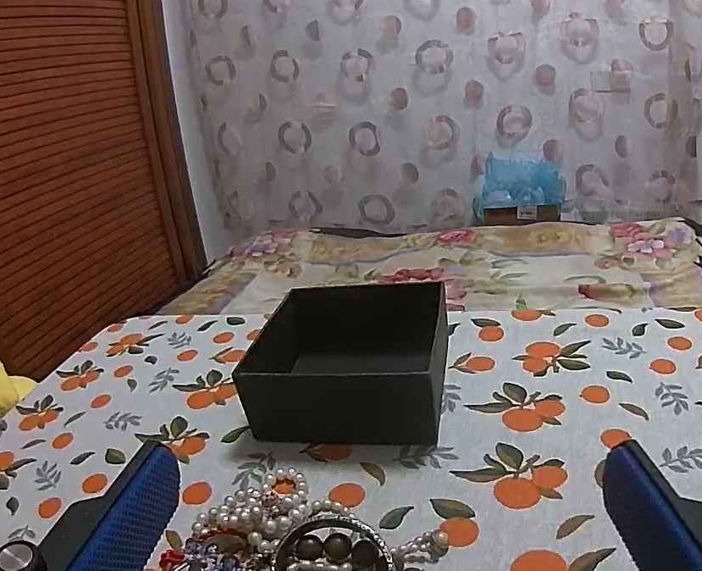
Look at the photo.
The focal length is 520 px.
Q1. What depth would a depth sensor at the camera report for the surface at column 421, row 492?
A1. 28.3 cm

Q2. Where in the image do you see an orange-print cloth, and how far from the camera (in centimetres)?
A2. column 563, row 494, 25.9 cm

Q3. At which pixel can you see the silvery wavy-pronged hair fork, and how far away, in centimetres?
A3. I don't see the silvery wavy-pronged hair fork anywhere in the frame.

